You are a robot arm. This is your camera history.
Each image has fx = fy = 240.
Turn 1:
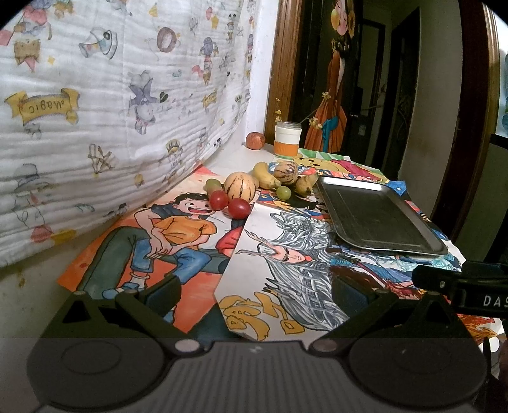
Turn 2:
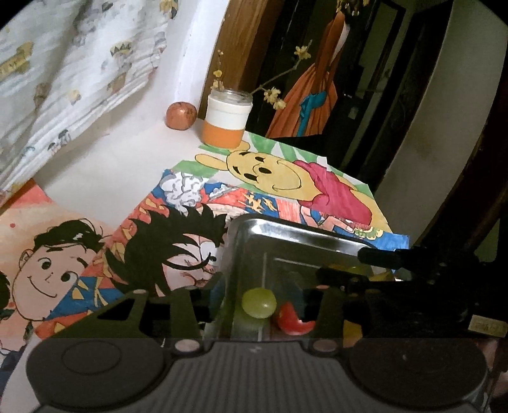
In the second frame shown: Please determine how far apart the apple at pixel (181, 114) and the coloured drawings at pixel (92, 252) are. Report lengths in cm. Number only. 34.1
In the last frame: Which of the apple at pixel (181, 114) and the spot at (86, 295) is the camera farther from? apple at pixel (181, 114)
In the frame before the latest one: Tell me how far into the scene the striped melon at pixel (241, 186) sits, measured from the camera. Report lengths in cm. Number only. 35.1
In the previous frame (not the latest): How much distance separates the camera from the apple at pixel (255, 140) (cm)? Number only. 73.1
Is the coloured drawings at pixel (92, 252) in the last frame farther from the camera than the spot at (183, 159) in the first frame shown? Nope
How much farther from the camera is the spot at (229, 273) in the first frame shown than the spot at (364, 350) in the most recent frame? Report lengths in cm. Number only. 16.6
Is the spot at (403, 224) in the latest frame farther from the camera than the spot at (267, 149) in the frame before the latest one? Yep
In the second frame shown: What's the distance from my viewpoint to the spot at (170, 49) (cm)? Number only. 35.2
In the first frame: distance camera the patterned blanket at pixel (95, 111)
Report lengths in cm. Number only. 15.8
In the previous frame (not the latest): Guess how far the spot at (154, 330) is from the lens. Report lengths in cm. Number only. 6.3
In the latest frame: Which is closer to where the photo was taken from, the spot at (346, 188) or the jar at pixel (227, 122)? jar at pixel (227, 122)
